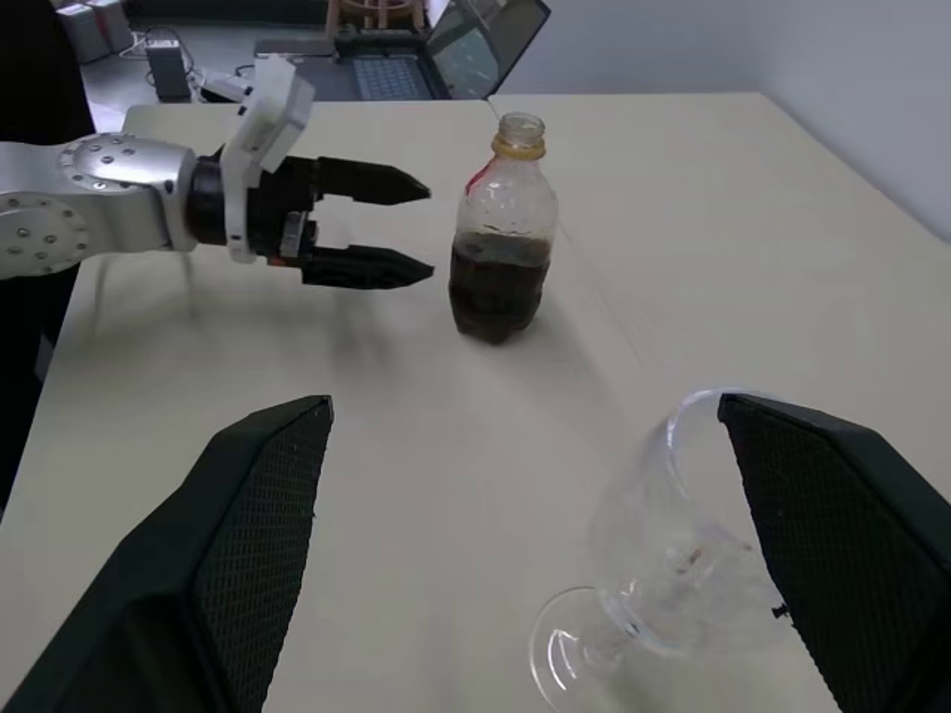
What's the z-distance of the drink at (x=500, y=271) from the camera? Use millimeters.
382 mm

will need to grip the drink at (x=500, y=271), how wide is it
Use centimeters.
6.2 cm

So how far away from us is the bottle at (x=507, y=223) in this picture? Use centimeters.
36.2 cm

